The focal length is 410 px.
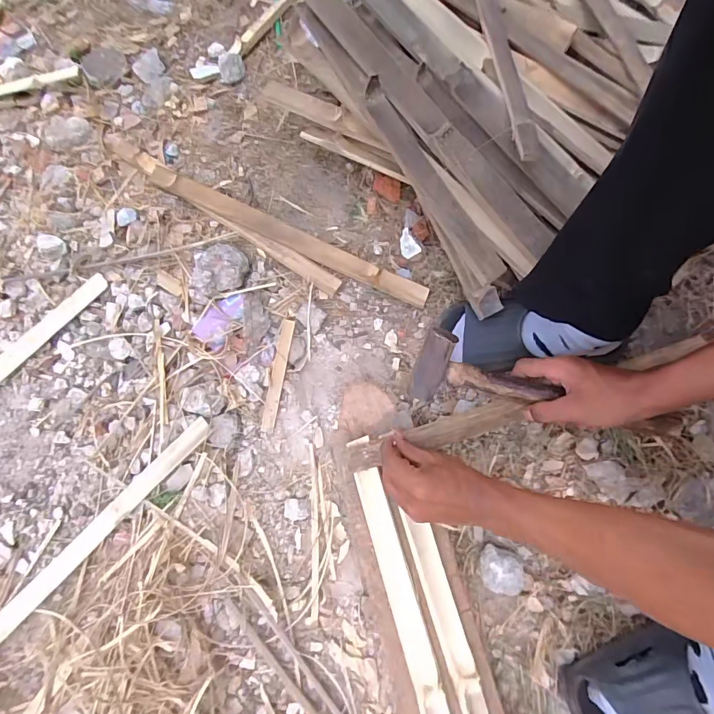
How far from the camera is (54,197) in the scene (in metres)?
0.682

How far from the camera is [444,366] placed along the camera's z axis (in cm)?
42.6

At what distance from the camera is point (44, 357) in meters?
0.613

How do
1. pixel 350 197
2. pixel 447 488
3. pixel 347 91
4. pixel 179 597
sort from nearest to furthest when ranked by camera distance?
pixel 447 488, pixel 179 597, pixel 347 91, pixel 350 197

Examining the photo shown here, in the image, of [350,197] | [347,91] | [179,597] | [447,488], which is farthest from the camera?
[350,197]

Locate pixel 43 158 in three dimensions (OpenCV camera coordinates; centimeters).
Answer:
(-54.5, -34.5, 70.6)

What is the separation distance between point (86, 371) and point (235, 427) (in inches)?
9.89

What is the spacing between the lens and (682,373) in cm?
35.1

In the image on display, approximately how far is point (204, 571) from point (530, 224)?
60.6 centimetres

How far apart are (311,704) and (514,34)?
912mm

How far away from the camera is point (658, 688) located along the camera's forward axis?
1.316 feet

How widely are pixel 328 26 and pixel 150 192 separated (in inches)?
14.90

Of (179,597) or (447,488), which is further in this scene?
(179,597)

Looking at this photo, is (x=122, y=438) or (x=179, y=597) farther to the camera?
(x=122, y=438)

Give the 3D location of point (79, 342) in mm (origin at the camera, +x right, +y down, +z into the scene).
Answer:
(-424, -21, 621)

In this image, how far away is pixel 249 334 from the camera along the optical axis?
59.5 cm

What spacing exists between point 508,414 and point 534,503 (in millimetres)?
154

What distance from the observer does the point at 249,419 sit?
1.923ft

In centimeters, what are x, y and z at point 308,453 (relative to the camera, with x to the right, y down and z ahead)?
(-6.7, 13.5, 56.6)

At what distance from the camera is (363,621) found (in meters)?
0.505

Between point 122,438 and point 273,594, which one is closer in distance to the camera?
point 273,594

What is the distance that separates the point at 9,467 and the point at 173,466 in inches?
9.65

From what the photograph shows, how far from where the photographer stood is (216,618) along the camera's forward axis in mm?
511
